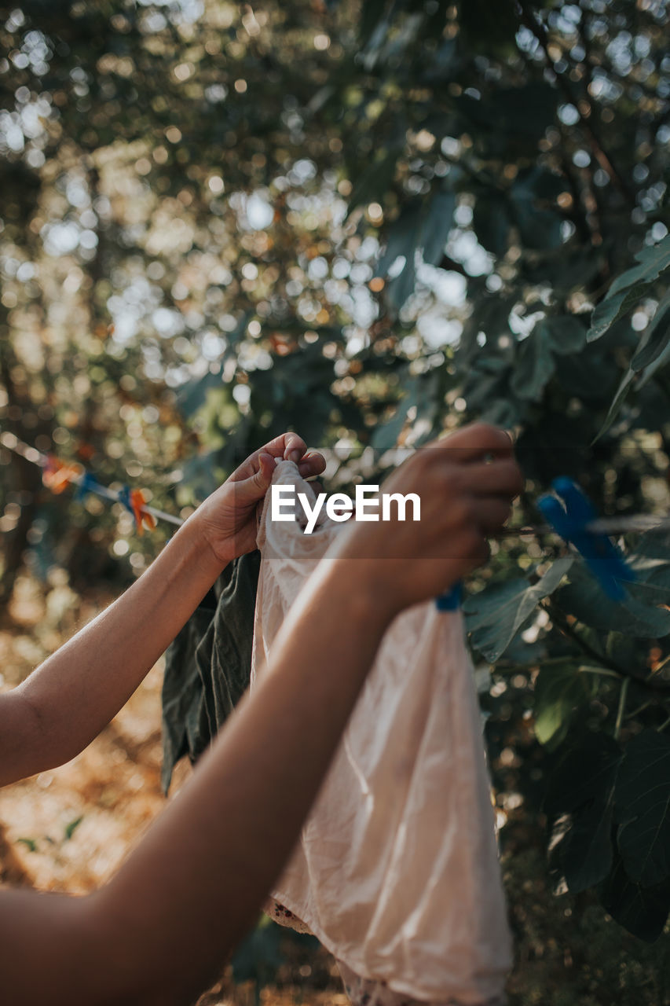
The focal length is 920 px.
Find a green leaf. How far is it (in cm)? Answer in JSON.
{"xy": [508, 609], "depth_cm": 67.8}
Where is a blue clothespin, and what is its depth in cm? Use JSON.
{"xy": [584, 536], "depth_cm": 47.8}
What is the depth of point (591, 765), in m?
0.740
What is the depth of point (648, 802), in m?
0.661
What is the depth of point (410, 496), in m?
0.433
